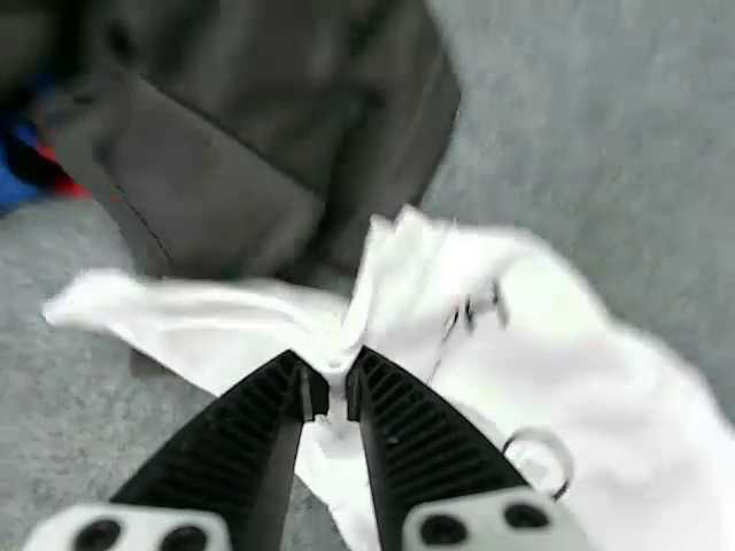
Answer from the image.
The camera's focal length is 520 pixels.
Give me the depth of the surface at <25, 504>. Roughly is fine. Write numbers in words.
Answer:
Twenty centimetres
What distance separates the surface at <435, 521> from the camera? Roughly is fine. Write numbers in words.
Answer:
Seven centimetres
How far is the surface at <25, 504> away from the surface at <435, 521>? Roughly is fine. Write numbers in words.
Answer:
Nineteen centimetres
